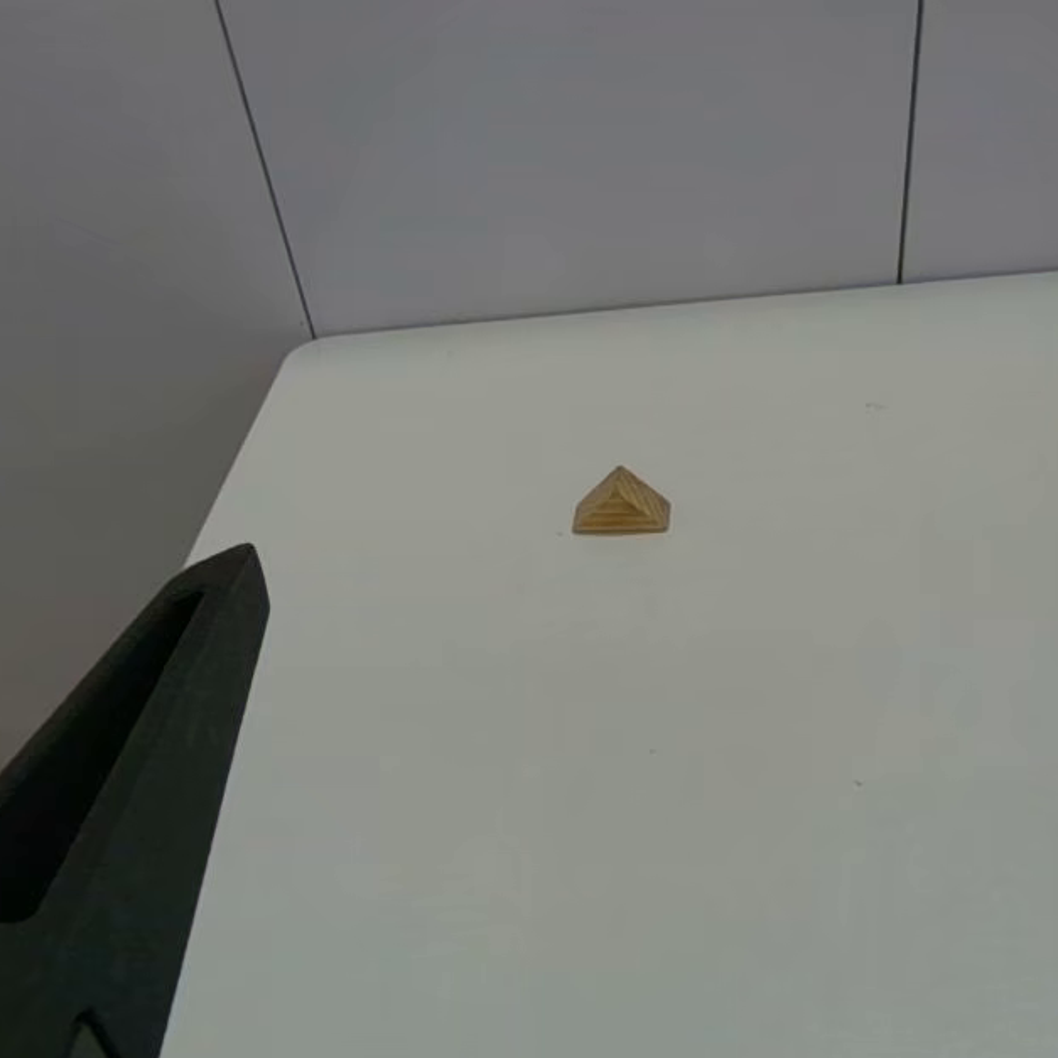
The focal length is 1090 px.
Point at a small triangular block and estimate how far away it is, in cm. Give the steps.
Location: (621, 508)
Edges: (581, 500), (667, 500)
Span in pixels = 667 − 581 = 86 px
Real span ≈ 4.3 cm
Depth = focal length × real span / span in pixels = 1090 × 4.3 / 86 = 54.5 cm
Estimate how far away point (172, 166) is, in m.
0.677
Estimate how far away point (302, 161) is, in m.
0.672
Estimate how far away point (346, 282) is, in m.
0.724
